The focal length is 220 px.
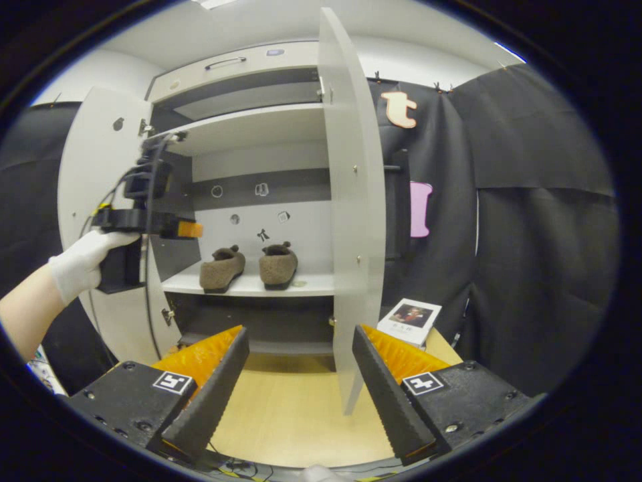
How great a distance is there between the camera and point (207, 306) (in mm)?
698

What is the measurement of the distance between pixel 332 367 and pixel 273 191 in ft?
2.239

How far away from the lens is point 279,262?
1.558 ft

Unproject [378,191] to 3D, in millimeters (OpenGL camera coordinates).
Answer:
(49, 47, -172)

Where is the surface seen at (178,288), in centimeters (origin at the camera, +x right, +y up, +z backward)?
(-37.6, -14.3, -46.6)

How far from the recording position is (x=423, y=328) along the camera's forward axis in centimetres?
61.0

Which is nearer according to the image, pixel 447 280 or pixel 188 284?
pixel 188 284

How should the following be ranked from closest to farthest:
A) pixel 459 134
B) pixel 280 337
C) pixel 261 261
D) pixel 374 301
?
pixel 374 301 < pixel 261 261 < pixel 280 337 < pixel 459 134

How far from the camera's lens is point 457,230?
0.947 metres

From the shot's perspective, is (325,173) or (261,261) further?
(325,173)

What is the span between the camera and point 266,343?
520 millimetres

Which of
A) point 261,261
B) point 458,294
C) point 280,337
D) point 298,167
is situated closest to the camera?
point 261,261

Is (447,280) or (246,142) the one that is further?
(447,280)

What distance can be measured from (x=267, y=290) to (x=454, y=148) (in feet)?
3.775

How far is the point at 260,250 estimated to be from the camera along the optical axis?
73.6 centimetres

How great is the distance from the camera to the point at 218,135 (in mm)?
477

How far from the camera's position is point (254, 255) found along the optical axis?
2.424 feet

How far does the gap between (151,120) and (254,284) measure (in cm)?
62.0

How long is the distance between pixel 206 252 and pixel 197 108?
613mm

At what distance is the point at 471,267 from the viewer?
97.0 cm

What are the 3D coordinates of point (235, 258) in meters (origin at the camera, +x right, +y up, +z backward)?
(-0.230, -0.054, -0.540)

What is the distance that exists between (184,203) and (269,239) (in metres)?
0.339

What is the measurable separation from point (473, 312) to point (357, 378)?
1.136m
